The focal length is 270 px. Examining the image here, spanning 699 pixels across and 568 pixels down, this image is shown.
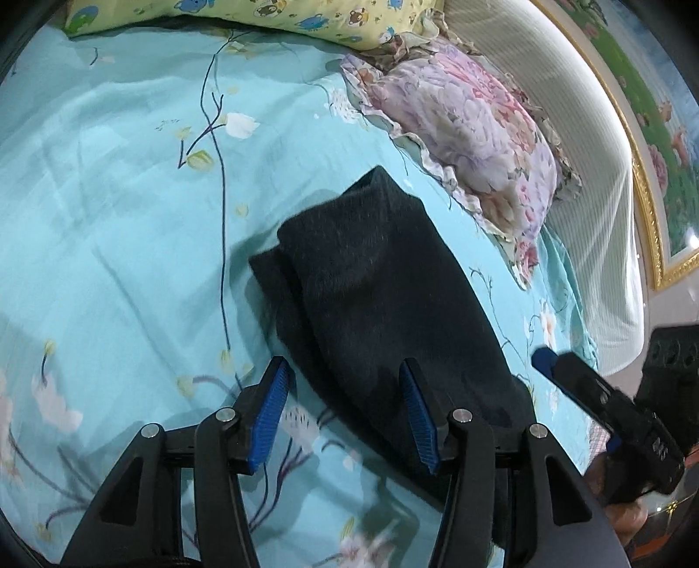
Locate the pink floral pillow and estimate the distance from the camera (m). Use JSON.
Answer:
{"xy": [472, 131], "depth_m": 0.287}

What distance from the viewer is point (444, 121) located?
0.284 metres

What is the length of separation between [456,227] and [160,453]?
1.072 feet

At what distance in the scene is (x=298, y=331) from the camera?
11.7cm

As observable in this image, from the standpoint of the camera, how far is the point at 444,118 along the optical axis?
0.281 meters

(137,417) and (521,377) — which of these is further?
(521,377)

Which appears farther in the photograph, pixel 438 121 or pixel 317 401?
pixel 438 121

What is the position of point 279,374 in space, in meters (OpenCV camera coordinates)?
(-0.026, 0.032, 0.102)

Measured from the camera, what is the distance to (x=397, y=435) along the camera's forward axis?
0.118 m

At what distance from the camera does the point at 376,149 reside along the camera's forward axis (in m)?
0.241

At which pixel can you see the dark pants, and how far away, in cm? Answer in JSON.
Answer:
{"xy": [376, 298], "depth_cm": 12.6}

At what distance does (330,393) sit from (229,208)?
10.6cm

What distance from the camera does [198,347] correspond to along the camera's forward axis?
0.097 meters

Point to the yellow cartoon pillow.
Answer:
(262, 17)

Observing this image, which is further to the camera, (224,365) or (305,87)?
(305,87)

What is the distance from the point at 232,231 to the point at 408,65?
1.159ft

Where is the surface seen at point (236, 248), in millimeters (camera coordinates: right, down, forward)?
(-52, -21, 121)

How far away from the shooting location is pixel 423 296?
14.3 cm

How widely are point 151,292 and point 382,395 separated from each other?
0.362 ft

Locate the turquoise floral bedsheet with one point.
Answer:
(109,210)

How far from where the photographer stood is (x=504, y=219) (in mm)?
359
